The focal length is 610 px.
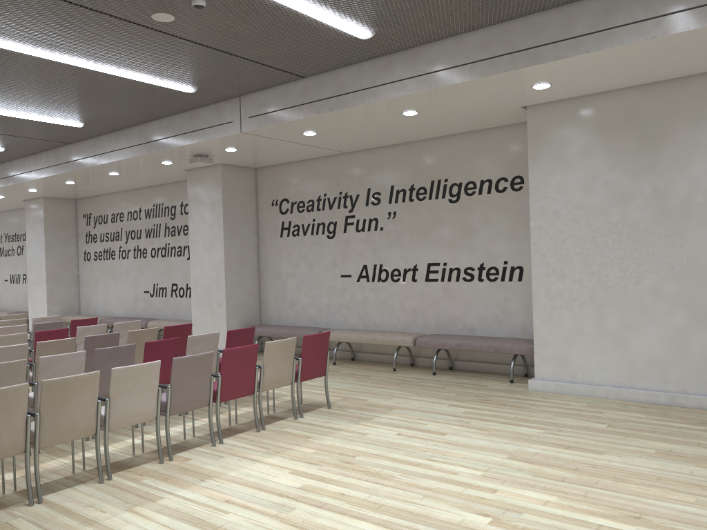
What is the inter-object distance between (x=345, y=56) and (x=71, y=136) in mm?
6068

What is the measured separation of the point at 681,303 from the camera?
21.5 feet

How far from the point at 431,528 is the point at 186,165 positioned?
879 cm

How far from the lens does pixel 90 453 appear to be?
219 inches

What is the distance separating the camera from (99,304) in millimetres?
15311

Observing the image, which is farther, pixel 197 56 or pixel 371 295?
pixel 371 295

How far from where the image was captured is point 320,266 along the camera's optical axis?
10812 mm

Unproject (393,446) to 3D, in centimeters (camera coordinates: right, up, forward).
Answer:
(35, -162, 547)

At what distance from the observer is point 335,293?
1062 centimetres

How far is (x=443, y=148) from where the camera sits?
9241 millimetres

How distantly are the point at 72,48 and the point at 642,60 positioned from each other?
18.9 feet

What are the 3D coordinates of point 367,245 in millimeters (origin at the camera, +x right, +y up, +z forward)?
(235, 336, 10156)

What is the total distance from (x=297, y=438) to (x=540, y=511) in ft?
8.34

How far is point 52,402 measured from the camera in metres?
4.47

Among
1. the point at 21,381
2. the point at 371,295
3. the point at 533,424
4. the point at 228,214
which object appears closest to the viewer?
the point at 21,381

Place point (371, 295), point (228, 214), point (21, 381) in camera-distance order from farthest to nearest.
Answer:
1. point (228, 214)
2. point (371, 295)
3. point (21, 381)

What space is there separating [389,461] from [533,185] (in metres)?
4.06

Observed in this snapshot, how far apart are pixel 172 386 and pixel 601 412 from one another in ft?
14.2

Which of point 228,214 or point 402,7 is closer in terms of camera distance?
point 402,7

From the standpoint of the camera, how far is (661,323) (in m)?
6.69

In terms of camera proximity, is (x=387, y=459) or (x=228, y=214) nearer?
(x=387, y=459)

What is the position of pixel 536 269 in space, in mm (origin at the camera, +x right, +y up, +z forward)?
(2254, -48, 7529)

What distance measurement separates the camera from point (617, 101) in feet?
22.7
